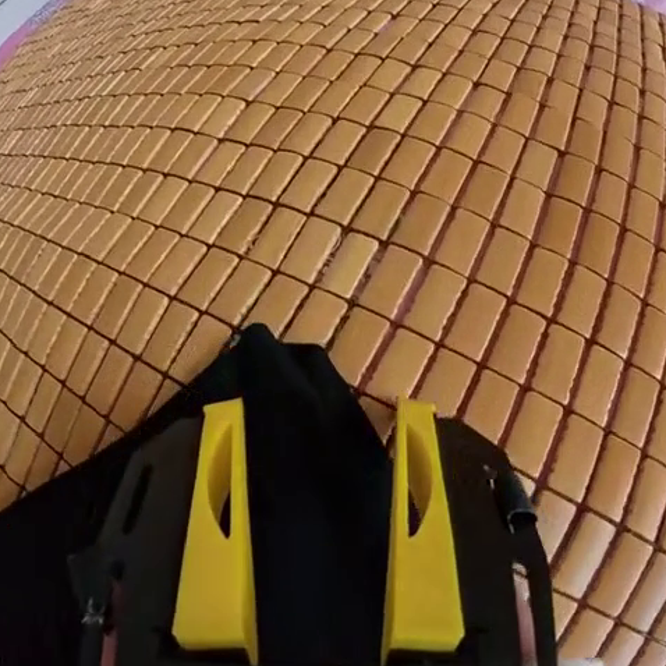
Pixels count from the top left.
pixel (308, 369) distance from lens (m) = 0.170
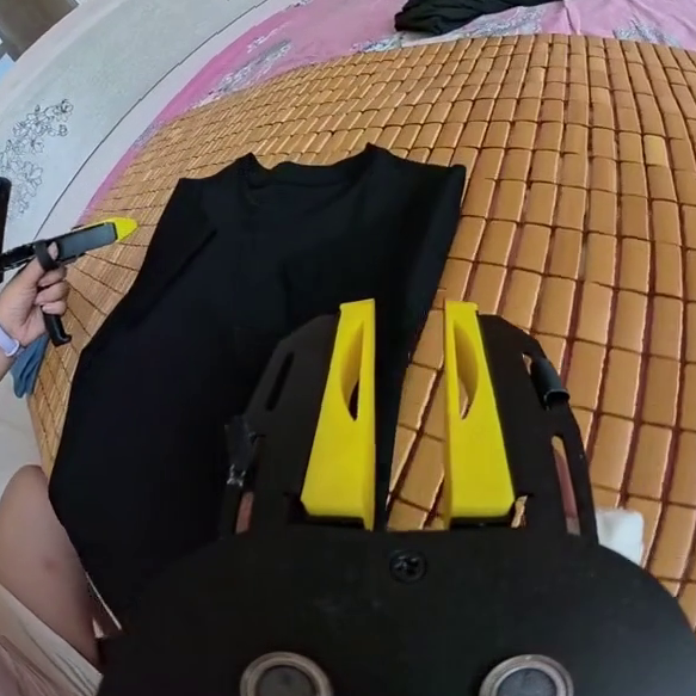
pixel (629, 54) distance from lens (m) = 0.176
